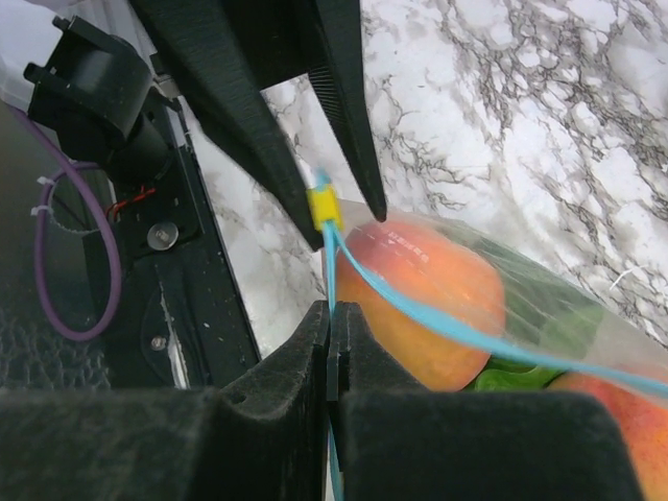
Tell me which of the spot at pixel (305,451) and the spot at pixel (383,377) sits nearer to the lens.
The spot at pixel (305,451).
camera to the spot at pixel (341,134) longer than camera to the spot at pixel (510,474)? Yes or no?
Yes.
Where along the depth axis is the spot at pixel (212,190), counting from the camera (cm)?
45.2 centimeters.
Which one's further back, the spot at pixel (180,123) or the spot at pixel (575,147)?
The spot at pixel (180,123).
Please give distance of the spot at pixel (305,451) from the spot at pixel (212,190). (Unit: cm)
41.5 centimeters.
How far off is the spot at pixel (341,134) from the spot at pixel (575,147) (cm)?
34.7 centimeters.
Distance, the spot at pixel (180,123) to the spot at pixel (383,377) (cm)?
47.1 centimeters.
